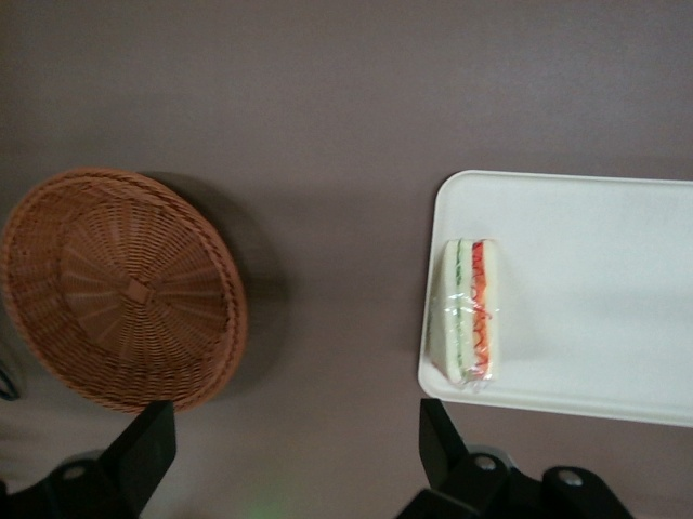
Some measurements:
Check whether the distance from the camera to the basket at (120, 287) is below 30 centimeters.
no
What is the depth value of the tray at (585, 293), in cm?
I'd say 44.3 centimeters.
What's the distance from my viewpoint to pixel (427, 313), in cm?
47.0 centimeters.
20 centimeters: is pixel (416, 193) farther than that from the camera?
yes
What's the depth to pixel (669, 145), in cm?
Somewhere near 39.3 centimeters.
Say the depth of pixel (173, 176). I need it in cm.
Approximately 46.7 centimeters.
